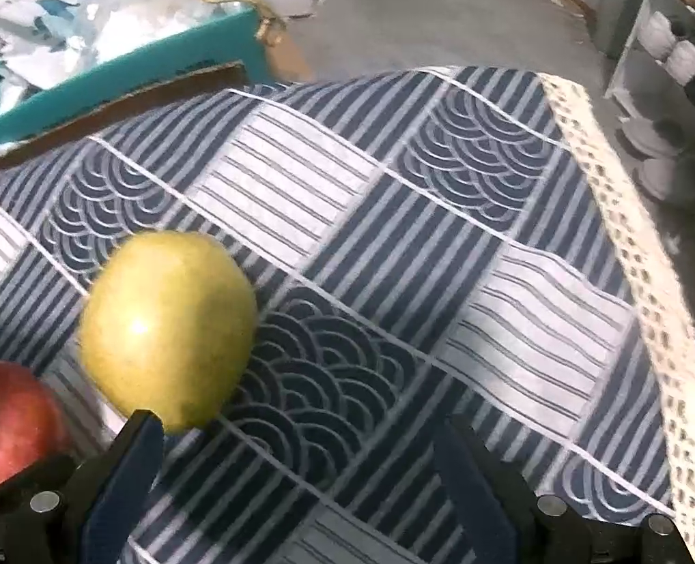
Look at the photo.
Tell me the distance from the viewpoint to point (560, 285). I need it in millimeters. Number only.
178
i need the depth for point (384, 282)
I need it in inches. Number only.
7.6
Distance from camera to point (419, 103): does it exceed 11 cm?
Yes
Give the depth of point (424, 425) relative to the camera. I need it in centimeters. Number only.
16.3
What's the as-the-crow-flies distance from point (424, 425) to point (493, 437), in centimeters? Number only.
3.1
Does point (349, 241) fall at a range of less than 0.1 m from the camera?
No
